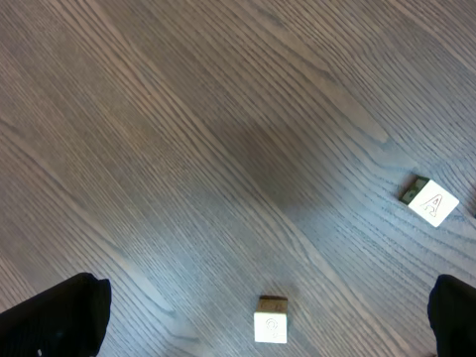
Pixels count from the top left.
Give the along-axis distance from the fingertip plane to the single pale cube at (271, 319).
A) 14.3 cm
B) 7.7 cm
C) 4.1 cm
A) 14.3 cm
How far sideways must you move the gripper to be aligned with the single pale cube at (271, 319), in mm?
14 mm right
